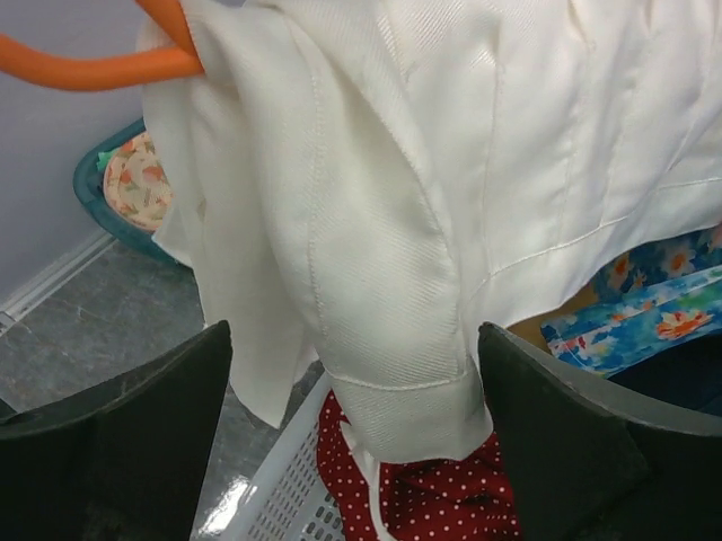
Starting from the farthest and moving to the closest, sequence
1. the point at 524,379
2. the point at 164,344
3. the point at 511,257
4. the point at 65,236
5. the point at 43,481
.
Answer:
1. the point at 65,236
2. the point at 164,344
3. the point at 511,257
4. the point at 524,379
5. the point at 43,481

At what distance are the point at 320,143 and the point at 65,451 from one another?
0.085 m

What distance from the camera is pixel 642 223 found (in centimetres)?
24.3

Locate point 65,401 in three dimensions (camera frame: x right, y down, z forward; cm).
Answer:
(-5.8, 2.6, 8.6)

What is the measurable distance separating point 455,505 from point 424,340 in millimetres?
292

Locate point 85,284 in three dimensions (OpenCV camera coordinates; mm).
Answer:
(-343, 16, 547)

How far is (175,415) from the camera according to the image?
103 mm

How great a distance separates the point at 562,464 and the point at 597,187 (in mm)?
149

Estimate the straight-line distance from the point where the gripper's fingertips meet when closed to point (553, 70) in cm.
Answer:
11.7

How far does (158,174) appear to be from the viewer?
527mm

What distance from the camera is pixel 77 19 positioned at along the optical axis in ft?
1.597

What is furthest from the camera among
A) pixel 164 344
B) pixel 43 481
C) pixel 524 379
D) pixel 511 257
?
pixel 164 344

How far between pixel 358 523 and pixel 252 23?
1.341ft

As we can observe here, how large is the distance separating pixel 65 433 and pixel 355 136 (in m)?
0.090

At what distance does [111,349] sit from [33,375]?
0.263ft

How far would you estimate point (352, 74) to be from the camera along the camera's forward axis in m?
0.111

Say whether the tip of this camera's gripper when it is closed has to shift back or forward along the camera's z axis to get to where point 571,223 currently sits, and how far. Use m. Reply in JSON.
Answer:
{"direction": "forward", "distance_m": 0.046}

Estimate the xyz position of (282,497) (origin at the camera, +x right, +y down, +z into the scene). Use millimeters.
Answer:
(-65, 193, 373)

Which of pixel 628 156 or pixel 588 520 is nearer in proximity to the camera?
pixel 588 520

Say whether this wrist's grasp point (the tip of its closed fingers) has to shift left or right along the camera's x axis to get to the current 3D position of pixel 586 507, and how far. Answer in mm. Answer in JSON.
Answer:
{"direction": "right", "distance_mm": 43}

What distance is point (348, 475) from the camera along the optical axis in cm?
41.3

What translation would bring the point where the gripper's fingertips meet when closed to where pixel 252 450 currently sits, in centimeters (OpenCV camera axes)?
(-10.9, 16.5, 30.6)

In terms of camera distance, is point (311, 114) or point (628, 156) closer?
point (311, 114)

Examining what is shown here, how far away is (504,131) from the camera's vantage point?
157 mm

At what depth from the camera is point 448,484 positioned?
0.365 m

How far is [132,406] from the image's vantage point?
8.4cm
